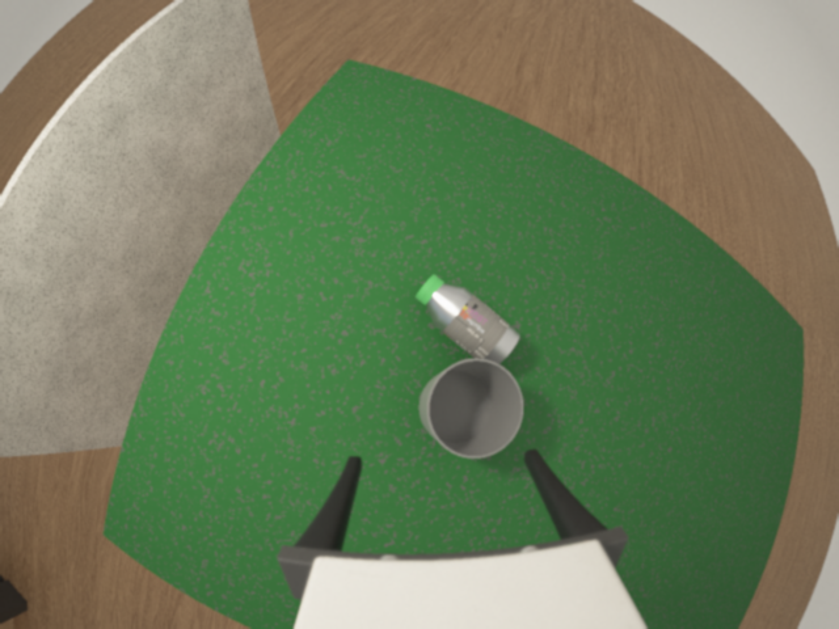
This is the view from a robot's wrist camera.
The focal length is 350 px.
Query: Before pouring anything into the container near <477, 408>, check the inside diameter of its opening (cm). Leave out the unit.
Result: 8.1
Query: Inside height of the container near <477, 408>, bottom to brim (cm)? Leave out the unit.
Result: 7.2
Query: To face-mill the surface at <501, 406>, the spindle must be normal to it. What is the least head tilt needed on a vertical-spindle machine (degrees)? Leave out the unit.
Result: 87
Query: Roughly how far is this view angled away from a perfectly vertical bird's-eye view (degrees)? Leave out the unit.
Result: 16
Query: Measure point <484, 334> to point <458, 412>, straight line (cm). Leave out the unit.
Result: 8.7
